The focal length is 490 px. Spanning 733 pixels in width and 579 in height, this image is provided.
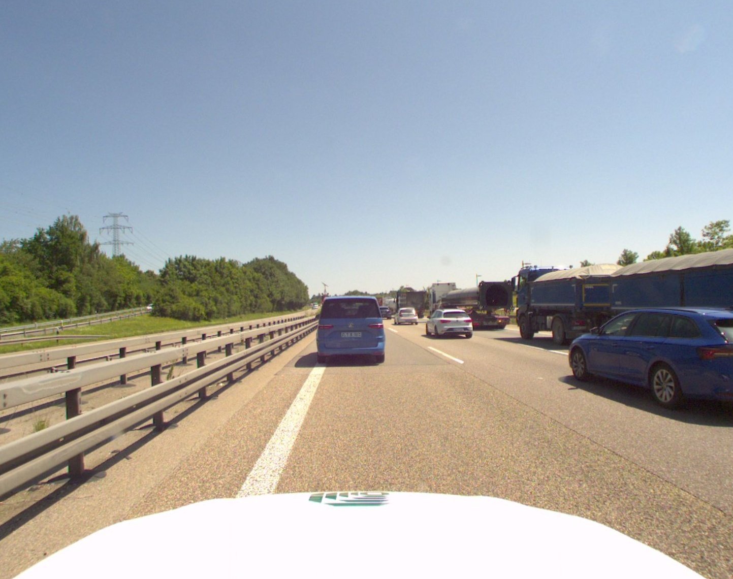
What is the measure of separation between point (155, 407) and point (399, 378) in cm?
589

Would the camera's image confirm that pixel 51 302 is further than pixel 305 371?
Yes

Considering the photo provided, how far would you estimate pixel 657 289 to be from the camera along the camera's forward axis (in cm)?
1320

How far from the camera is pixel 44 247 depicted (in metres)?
77.3

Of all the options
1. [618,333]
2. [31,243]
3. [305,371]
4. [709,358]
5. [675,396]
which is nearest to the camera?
[709,358]

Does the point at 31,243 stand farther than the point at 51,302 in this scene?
Yes

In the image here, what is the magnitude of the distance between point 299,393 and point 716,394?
6156 mm

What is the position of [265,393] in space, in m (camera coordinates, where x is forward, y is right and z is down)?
(8.81, -1.86, 1.88)

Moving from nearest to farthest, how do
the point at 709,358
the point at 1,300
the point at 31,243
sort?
the point at 709,358 < the point at 1,300 < the point at 31,243

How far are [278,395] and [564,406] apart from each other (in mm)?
4622

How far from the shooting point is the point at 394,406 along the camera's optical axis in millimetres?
7557

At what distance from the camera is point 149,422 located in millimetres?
6335

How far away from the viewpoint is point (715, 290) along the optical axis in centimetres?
1116

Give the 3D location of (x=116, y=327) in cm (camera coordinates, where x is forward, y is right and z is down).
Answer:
(5976, -3130, 477)

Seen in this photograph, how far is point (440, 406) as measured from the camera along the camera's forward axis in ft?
24.7

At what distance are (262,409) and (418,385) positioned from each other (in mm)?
3431

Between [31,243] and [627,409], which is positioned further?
[31,243]

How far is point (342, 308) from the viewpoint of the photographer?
13467mm

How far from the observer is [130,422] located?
4778mm

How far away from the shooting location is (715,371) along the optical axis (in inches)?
254

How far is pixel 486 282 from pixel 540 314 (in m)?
9.19

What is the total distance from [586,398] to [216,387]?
6707 mm

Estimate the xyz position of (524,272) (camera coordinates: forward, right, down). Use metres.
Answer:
(23.18, 7.24, -0.75)
